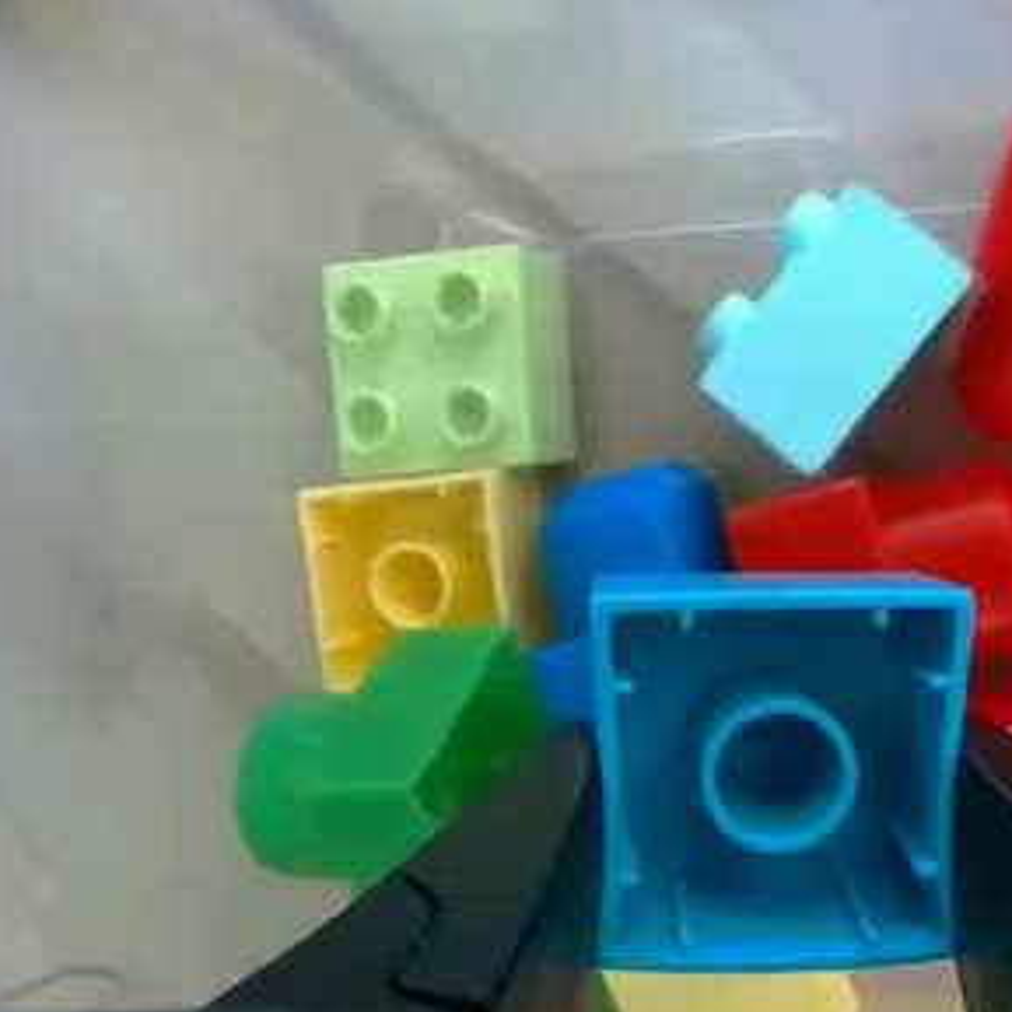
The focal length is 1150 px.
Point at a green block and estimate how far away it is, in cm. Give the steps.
Position in the image: (449, 330)
Opposite edges: (330, 371), (564, 351)
Size in the image = √((564 − 330)² + (371 − 351)²) = 235 px
Physical size ≈ 3.5 cm
Distance = focal length × physical size ÷ size in the image = 1150 × 3.5 ÷ 235 = 17.1 cm
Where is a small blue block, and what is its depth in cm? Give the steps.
Position in the image: (635, 523)
Opposite edges: (543, 575), (719, 497)
Size in the image = √((719 − 543)² + (575 − 497)²) = 193 px
Physical size ≈ 2.8 cm
Distance = focal length × physical size ÷ size in the image = 1150 × 2.8 ÷ 193 = 16.7 cm
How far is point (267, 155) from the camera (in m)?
0.19
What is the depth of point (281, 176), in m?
0.19
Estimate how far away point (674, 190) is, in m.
0.18
